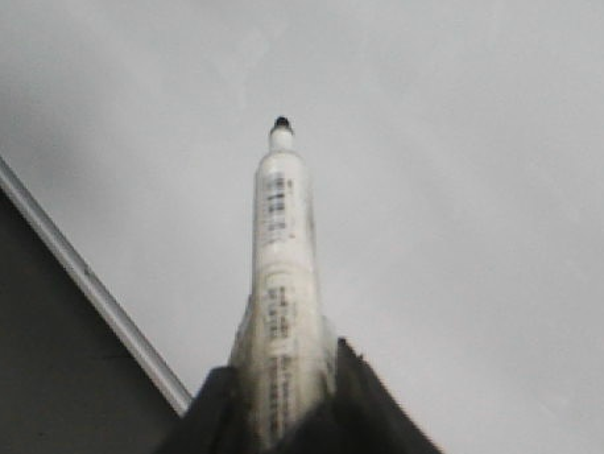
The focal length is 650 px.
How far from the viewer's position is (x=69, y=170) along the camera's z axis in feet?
1.470

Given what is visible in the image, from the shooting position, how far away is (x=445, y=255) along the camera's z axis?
34.0 centimetres

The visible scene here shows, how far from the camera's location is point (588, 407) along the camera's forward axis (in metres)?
0.312

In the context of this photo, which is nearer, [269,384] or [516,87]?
[269,384]

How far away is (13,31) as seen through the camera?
1.551 ft

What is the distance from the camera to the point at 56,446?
1006 millimetres

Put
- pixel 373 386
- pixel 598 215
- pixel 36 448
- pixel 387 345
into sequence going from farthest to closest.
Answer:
pixel 36 448
pixel 387 345
pixel 598 215
pixel 373 386

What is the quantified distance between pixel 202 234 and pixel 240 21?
5.25 inches

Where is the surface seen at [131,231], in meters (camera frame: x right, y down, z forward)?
(-0.115, 0.003, 0.432)

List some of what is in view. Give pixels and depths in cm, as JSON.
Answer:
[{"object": "marker", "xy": [282, 277], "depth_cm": 12.9}]

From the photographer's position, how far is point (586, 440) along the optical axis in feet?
1.027

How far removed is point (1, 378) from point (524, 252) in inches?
37.70

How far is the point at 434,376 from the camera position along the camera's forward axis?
34.8cm

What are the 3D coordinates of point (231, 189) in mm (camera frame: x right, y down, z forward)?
(-44, -23, 402)

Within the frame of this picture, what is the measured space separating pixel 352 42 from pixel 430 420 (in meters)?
0.209

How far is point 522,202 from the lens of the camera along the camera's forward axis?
1.041 ft

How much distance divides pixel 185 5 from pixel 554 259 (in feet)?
0.892

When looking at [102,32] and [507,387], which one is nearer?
[507,387]
